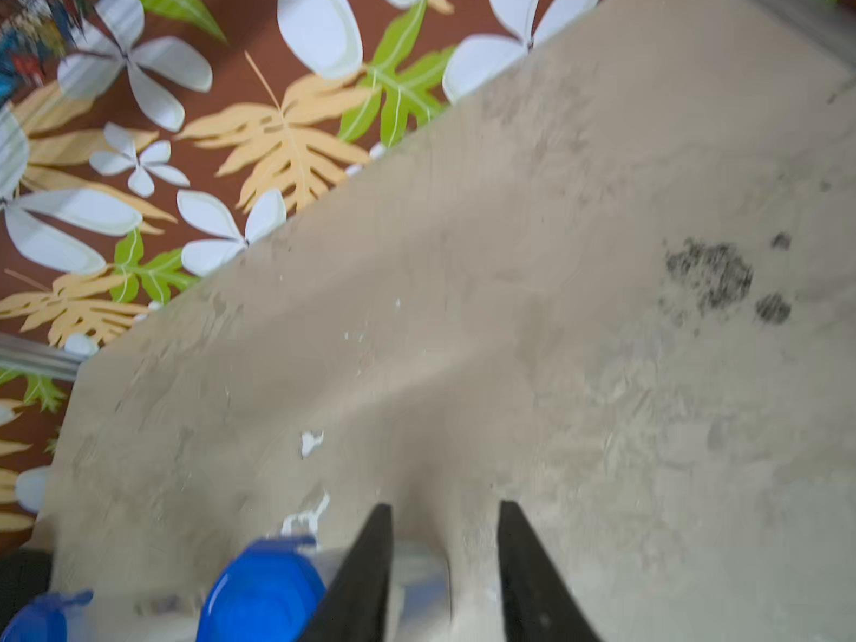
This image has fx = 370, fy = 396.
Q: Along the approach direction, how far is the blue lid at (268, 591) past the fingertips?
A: Roughly 3.7 cm.
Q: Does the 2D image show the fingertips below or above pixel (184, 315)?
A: Below.
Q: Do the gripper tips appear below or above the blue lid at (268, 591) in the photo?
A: Above.
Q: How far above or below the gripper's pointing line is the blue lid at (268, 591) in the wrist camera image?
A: 9.8 cm down.
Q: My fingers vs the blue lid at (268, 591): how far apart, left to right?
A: 8.3 cm to the left.
